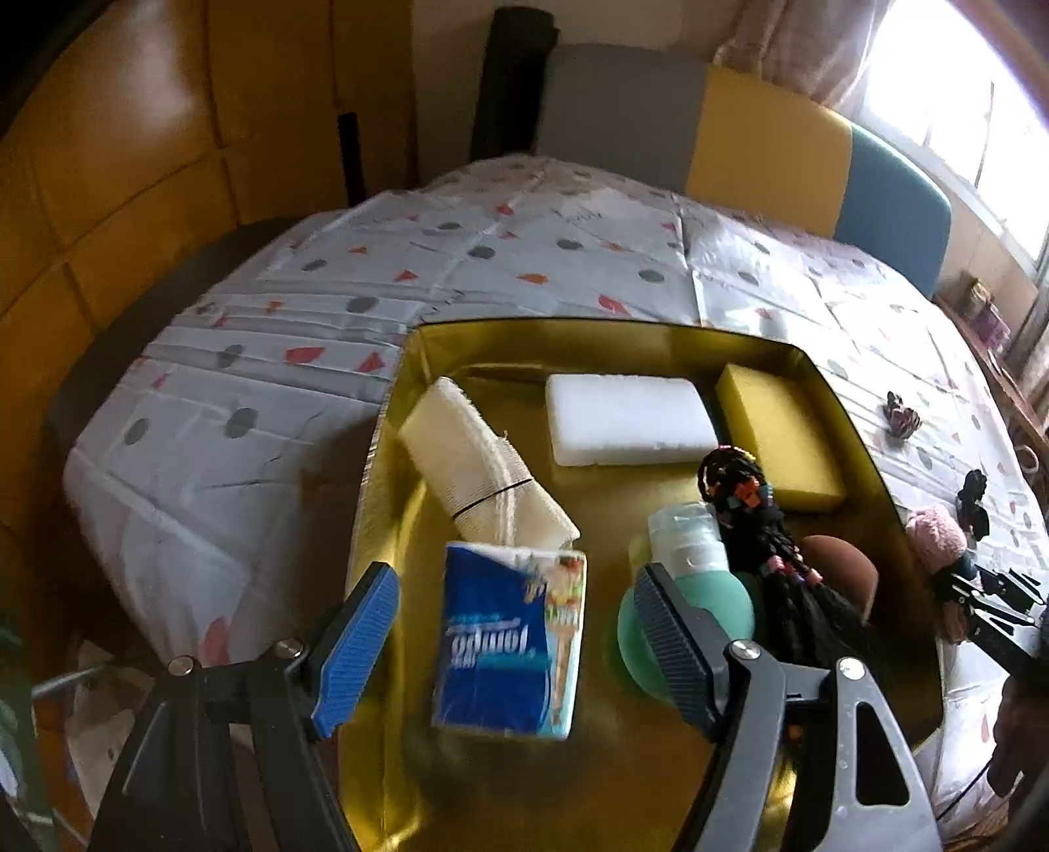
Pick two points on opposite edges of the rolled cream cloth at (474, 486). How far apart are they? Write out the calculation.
Actual size ~ 4.5 cm
Endpoints: (445, 511), (517, 453)
Size in the image = sqrt((517 - 445)**2 + (511 - 453)**2) = 92 px
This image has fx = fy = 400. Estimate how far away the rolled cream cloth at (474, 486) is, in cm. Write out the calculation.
Depth = focal length * actual size / size in the image = 400 * 4.5 / 92 = 19.6 cm
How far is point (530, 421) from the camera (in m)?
0.249
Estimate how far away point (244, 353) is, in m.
0.295
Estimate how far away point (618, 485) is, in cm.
22.3
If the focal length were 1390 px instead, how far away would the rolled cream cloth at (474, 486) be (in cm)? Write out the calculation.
Depth = focal length * actual size / size in the image = 1390 * 4.5 / 92 = 68.0 cm
